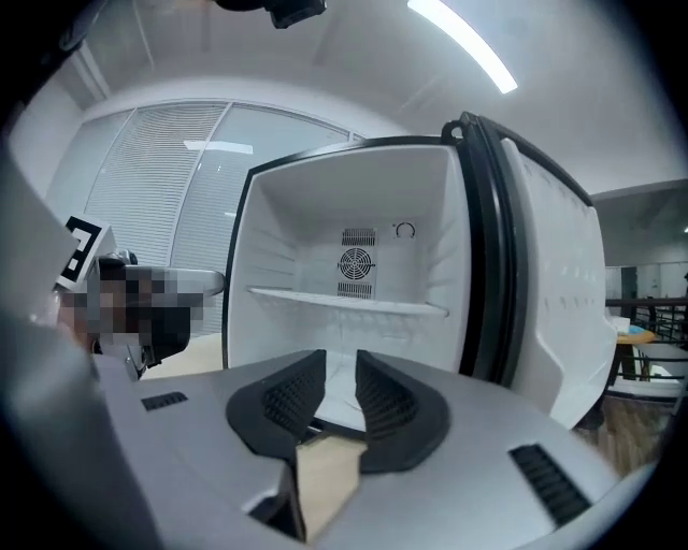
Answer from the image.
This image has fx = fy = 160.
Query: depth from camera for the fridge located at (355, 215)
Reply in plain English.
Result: About 41.7 cm from the camera.
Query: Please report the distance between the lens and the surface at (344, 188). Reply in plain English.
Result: About 31.3 cm from the camera.
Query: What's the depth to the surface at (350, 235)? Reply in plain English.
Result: Its depth is about 43.7 cm.
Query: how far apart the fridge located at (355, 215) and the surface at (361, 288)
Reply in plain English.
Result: Estimated: 19.4 cm.
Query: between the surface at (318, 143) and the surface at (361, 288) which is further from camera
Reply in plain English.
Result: The surface at (318, 143), by depth.
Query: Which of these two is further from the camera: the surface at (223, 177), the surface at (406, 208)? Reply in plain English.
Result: The surface at (223, 177), I'd say.
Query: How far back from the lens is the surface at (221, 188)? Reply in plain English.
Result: Around 84.3 cm.
